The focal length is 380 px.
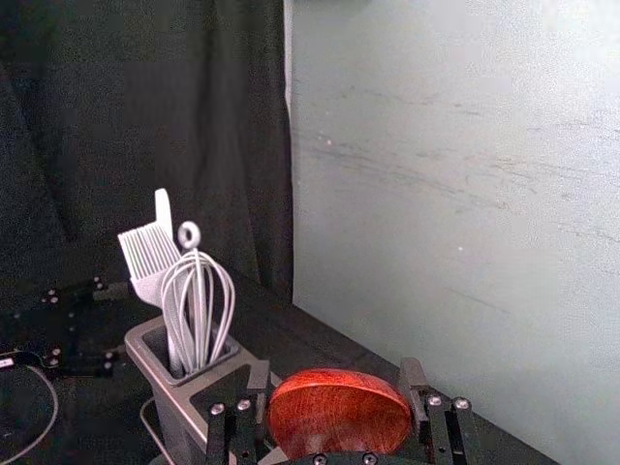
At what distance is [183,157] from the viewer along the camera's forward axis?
0.82 metres

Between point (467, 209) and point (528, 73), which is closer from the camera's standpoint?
point (528, 73)

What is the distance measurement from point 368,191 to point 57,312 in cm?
58.4

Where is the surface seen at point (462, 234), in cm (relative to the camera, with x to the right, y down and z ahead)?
(27.4, 0.2, 68.1)

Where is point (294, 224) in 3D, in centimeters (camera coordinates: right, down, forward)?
(-3.7, -2.4, 97.6)

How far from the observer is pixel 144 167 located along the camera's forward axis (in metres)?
0.78

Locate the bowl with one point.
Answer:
(339, 415)

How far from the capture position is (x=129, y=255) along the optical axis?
0.24 meters

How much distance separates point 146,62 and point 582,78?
0.70m

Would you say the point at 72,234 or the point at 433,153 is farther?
the point at 72,234

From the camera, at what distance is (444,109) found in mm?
635

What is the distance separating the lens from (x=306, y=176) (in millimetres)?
899

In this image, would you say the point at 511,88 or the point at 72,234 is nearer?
the point at 511,88

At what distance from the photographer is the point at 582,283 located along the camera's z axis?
0.57 m

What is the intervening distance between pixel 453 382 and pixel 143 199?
2.494ft

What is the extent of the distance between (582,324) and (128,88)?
0.87 metres

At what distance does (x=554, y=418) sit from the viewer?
26.38 inches

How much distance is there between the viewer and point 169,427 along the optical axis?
0.947ft
